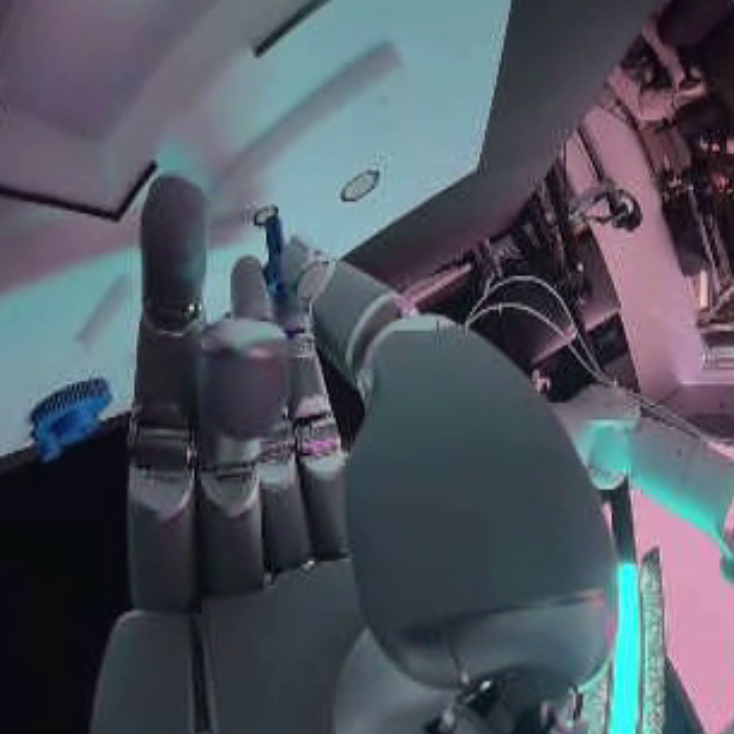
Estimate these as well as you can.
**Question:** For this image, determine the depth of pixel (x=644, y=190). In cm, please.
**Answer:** 198.3

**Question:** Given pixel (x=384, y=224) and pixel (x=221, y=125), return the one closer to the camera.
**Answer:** pixel (x=221, y=125)

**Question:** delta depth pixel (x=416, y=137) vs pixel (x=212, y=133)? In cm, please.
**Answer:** 7.2

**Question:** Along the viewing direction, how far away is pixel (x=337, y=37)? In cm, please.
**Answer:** 7.4

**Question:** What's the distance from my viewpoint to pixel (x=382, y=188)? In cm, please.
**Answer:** 18.1

